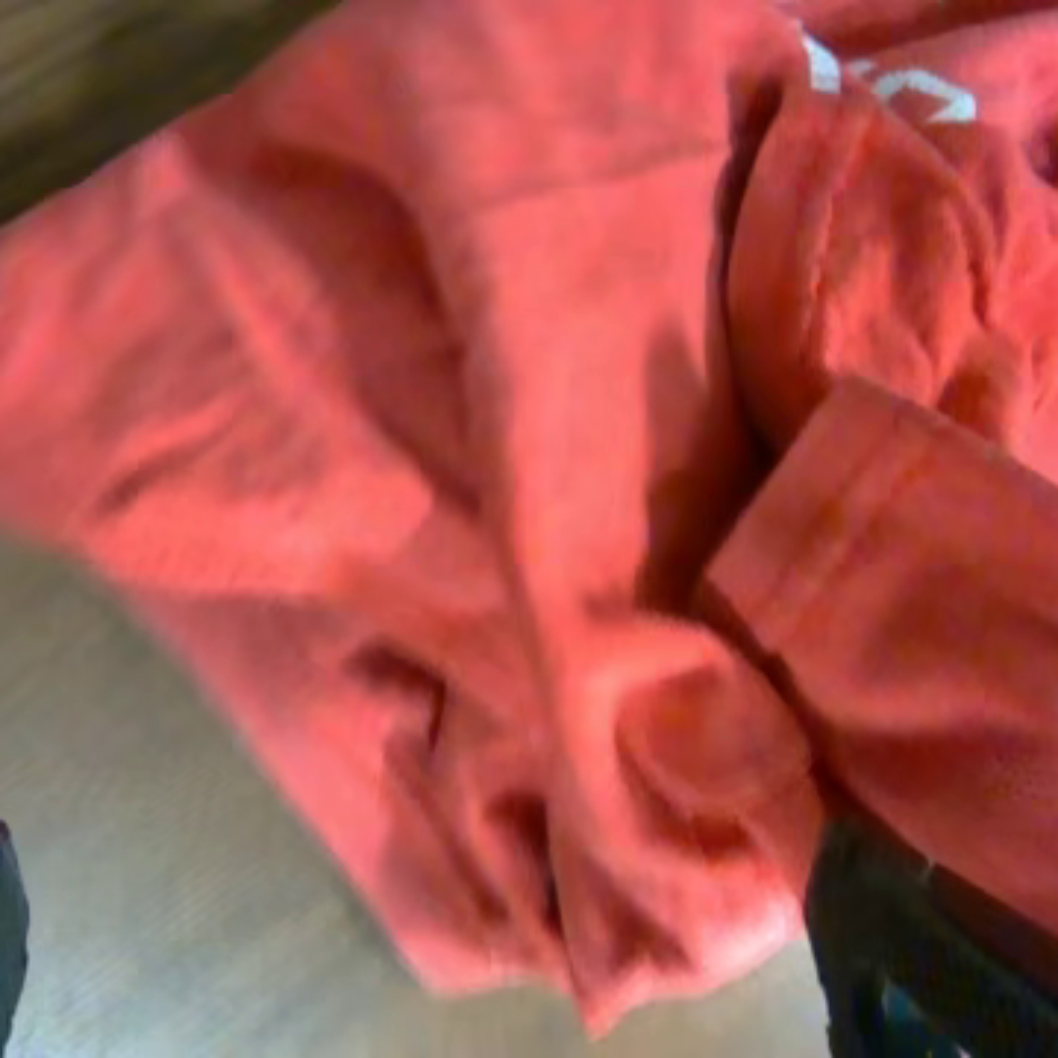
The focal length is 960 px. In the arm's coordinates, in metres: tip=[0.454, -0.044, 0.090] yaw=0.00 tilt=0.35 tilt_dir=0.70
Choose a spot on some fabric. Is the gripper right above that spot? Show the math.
Fabric: at (612, 383)
Going straight down, the gripper lands at: (289, 601)
Error right in the picture: about 0.044 m
Error up in the picture: about 0.044 m
Picture right, in the arm's axes = (cos(yaw), sin(yaw)) = (cos(0.00), sin(0.00)) = (1.000, 0.000)
Picture up, in the arm's axes = (-sin(yaw), cos(yaw)) = (0.000, 1.000)
Move = error right * picture right + error up * picture up = 0.044 * (1.000, 0.000) + 0.044 * (0.000, 1.000) = (0.044, 0.044) m
Target = tip + move = (0.454, -0.044) + (0.044, 0.044) = (0.498, 0.000) m
Length of the move = sqrt(0.044^2 + 0.044^2) = 0.062 m
Lined up (within 0.02 m)? 0.062 >= 0.02, so no
